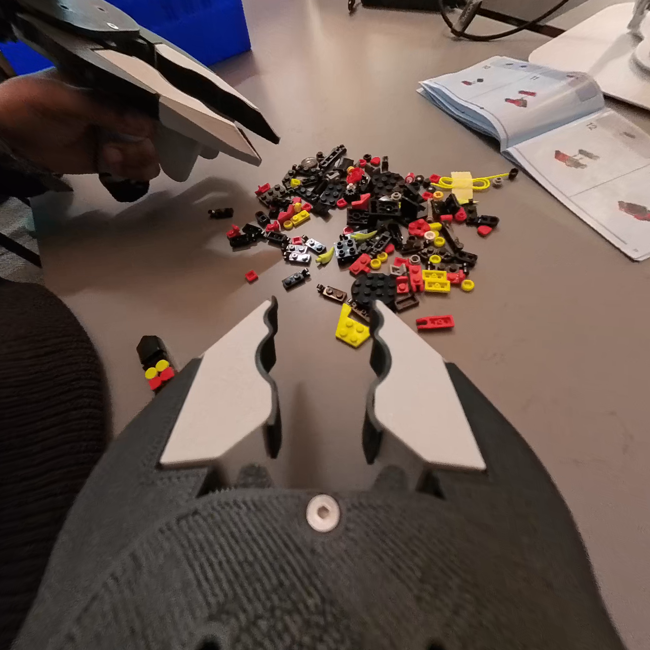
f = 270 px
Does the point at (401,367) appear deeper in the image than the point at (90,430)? No
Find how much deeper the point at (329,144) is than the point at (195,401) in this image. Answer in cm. 20.1 centimeters
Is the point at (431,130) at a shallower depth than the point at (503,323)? No
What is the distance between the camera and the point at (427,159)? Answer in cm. 24.8 centimeters
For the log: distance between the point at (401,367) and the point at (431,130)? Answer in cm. 28.0 centimeters
